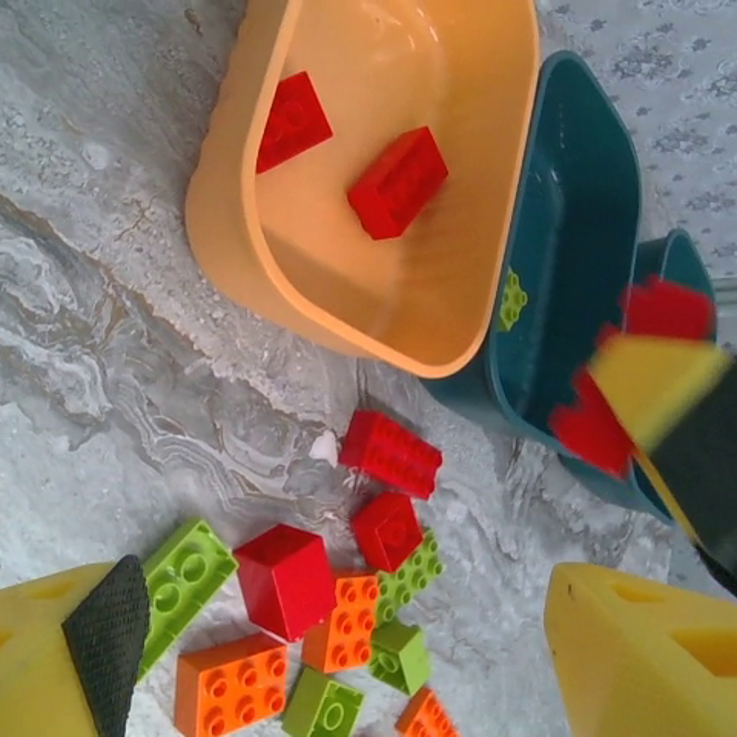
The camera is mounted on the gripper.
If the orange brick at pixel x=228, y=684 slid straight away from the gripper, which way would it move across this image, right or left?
Left.
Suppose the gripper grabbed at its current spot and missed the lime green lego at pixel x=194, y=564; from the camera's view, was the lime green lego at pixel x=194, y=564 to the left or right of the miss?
Left.
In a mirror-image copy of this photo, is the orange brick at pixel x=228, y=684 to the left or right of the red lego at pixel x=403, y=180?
Right.
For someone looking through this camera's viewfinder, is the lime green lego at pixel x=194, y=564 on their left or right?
Left.
